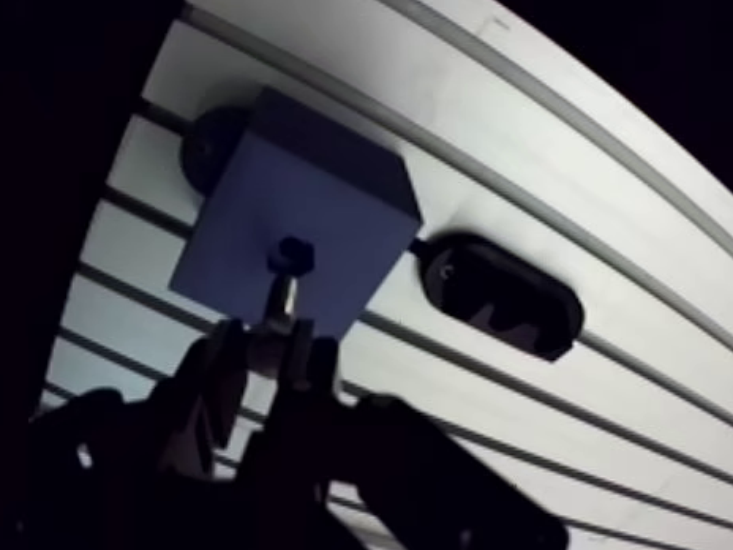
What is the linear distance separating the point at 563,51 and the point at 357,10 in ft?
0.320

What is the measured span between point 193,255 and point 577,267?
20.7 centimetres

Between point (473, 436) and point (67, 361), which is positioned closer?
point (67, 361)

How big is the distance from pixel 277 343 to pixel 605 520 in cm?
41.2

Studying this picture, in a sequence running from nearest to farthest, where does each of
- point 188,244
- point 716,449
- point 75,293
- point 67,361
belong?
point 188,244 < point 75,293 < point 67,361 < point 716,449

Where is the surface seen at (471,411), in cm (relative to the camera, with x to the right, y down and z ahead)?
(6.7, 8.7, 37.5)

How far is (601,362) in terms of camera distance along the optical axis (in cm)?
36.1

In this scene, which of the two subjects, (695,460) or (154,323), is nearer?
(154,323)

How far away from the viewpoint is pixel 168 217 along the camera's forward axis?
30.0 centimetres

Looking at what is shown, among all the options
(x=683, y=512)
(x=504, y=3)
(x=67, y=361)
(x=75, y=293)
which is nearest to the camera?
(x=504, y=3)

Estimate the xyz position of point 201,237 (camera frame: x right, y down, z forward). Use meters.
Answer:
(-0.063, -0.014, 0.224)

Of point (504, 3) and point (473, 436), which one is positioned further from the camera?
point (473, 436)

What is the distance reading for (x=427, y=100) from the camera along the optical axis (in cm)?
27.2

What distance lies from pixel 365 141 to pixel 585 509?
35.5 cm

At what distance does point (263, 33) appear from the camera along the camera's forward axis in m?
0.251

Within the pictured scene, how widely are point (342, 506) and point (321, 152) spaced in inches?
11.07

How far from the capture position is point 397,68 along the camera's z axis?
0.264 meters

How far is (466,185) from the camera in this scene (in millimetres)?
295

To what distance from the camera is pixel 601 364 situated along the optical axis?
14.26 inches

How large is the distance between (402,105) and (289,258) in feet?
0.310

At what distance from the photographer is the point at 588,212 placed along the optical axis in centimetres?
30.6

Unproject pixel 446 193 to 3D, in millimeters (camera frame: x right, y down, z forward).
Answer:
(39, -40, 297)

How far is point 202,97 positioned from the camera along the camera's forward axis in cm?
26.5
